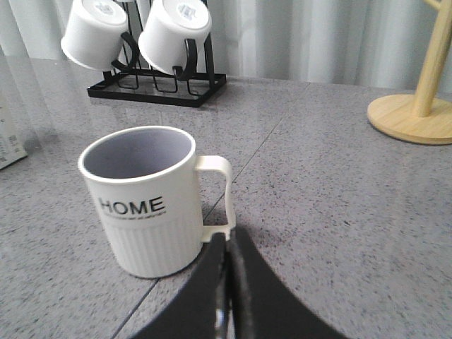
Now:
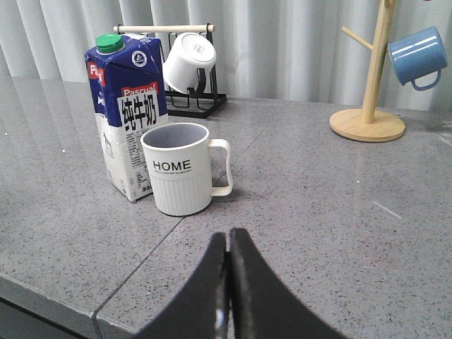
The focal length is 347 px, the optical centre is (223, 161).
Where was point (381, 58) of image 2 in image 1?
[450, 23]
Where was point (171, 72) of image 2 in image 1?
[149, 44]
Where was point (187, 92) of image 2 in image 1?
[173, 72]
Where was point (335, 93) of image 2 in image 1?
[367, 73]
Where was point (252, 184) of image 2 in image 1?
[264, 216]
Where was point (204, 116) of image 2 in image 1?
[196, 105]
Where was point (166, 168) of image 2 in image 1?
[121, 211]
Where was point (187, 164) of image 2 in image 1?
[157, 203]
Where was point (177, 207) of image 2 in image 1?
[146, 267]
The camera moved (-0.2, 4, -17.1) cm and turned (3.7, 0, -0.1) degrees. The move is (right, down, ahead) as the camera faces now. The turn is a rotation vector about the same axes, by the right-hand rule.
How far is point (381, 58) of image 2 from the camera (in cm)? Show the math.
In image 1: (450, 23)
Lens distortion: small
Corrected for the turn = (450, 23) rotated by (-3.7, 0, 0.1) degrees = (445, 49)
Shift in x = 445 - 381 = 64 px
Pixels from centre = 445 - 223 = 222 px
Depth = (focal length * move right - pixels from centre * move ahead) / shift = (347 * (-0.2) - 222 * (-17.1)) / 64 = (-69.4 - (-3796.2)) / 64 = 3726.8 / 64 = 58.2 cm
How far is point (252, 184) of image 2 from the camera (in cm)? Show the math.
In image 1: (264, 216)
Lens distortion: small
Corrected for the turn = (264, 216) rotated by (-3.7, 0, 0.1) degrees = (264, 239)
Shift in y = 239 - 184 = 55 px
Pixels from centre = 239 - 161 = 78 px
Depth = (focal length * move down - pixels from centre * move ahead) / shift = (347 * 4 - 78 * (-17.1)) / 55 = (1388 - (-1333.8)) / 55 = 2721.8 / 55 = 49.5 cm
